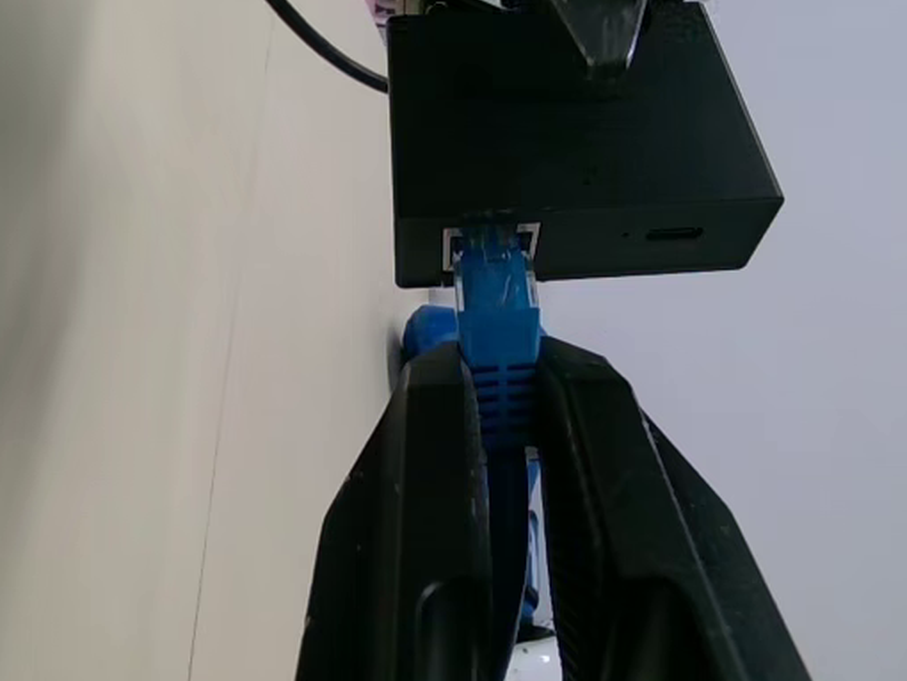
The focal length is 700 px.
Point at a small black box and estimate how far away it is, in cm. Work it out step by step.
Position in the image: (642, 175)
Edges: (394, 151), (757, 138)
Span in pixels = √((757 - 394)² + (151 - 138)²) = 363 px
Actual span ≈ 5.6 cm
Distance = focal length · actual span / span in pixels = 700 · 5.6 / 363 = 10.8 cm
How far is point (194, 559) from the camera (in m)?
0.27
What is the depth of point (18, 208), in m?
0.22
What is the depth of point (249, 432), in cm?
33.0
